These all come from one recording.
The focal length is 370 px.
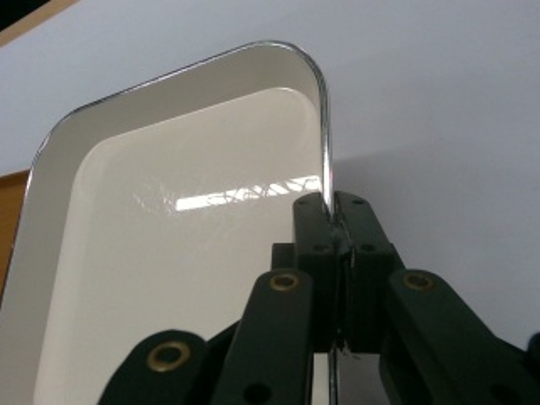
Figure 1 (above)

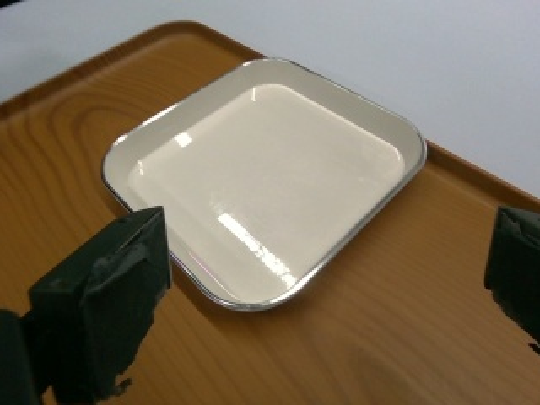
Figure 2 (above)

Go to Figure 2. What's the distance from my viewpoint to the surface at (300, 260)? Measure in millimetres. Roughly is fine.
Estimated at 186 mm.
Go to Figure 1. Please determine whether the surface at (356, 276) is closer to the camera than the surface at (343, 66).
Yes
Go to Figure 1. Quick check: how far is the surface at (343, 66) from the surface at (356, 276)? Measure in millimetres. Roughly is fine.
Straight line: 149 mm.
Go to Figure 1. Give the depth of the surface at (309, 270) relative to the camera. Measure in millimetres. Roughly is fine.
It's 78 mm away.
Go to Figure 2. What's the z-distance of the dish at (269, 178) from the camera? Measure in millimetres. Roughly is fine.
It's 221 mm away.
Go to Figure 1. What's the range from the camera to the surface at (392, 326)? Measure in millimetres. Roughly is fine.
Estimated at 70 mm.
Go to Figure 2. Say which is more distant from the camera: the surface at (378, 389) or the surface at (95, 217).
It's the surface at (95, 217).
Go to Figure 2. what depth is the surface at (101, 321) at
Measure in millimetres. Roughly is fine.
About 67 mm.
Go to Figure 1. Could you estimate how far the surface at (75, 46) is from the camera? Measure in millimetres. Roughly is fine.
About 389 mm from the camera.
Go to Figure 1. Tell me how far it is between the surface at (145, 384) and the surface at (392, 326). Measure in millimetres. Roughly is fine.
About 45 mm, straight-line.
